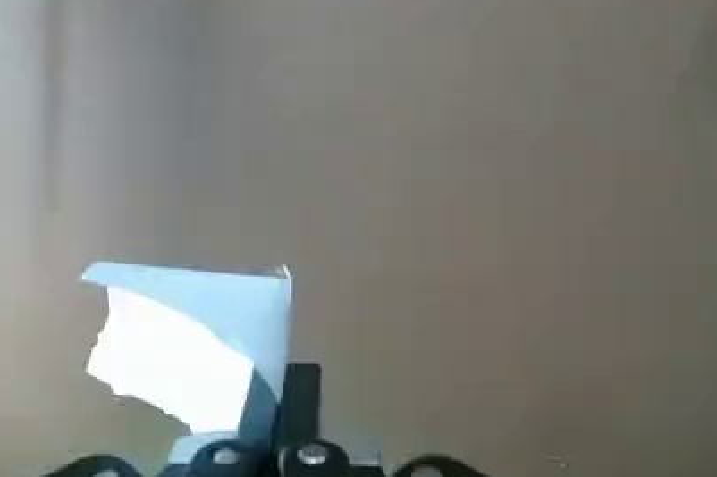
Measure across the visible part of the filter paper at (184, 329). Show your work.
Real span ≈ 3.6 cm
Edge pixels: (181, 420), (187, 270)
Span in pixels = √((187 - 181)² + (420 - 270)²) = 150 px
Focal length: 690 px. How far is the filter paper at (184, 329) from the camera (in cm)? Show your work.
Distance from the camera = focal length × real span / span in pixels = 690 × 3.6 / 150 = 16.6 cm
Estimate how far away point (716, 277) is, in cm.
46.2
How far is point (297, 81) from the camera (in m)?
0.432
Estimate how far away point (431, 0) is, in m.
0.402
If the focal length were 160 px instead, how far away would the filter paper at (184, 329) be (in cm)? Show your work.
Distance from the camera = focal length × real span / span in pixels = 160 × 3.6 / 150 = 3.8 cm
